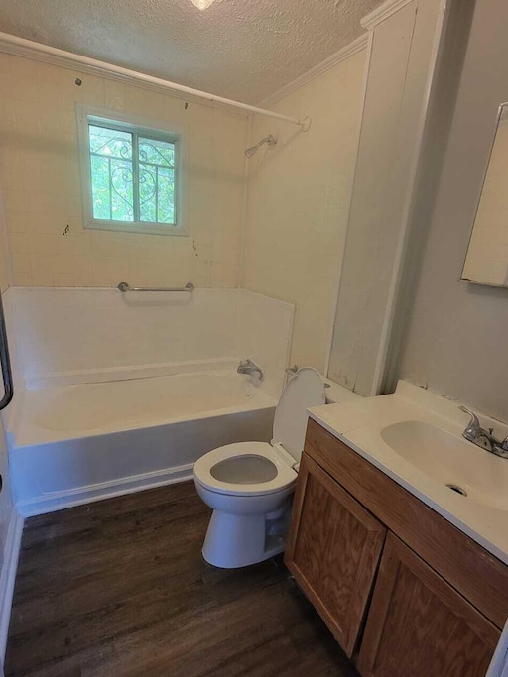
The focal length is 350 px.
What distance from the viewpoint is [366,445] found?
3.71 feet

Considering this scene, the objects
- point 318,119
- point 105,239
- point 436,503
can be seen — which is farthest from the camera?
point 105,239

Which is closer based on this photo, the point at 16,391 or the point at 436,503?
the point at 436,503

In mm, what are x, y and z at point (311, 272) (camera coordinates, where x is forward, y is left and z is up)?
(2114, -338, 394)

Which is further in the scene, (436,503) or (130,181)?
(130,181)

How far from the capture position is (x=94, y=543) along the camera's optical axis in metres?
1.63

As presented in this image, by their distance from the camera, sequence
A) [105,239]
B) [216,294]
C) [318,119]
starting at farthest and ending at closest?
[216,294]
[105,239]
[318,119]

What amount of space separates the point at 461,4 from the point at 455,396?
139 cm

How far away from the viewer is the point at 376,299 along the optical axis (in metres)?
1.56

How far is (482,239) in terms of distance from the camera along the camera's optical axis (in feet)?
4.14

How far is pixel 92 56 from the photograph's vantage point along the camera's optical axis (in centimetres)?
201

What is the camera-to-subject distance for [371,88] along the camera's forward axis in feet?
5.03

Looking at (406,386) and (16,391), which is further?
(16,391)

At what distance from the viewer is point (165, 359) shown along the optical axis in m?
2.84

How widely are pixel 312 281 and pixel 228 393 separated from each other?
125cm

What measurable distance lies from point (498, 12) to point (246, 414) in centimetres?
207

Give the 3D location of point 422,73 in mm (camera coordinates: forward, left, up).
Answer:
(1337, -619, 977)

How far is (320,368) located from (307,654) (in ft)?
4.12

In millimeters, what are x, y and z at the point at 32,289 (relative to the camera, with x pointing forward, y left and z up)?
(2292, 1481, 321)

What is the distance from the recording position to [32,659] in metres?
1.16

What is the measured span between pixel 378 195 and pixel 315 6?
804 millimetres

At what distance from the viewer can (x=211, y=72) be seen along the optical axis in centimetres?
210

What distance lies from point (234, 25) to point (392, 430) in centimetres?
189
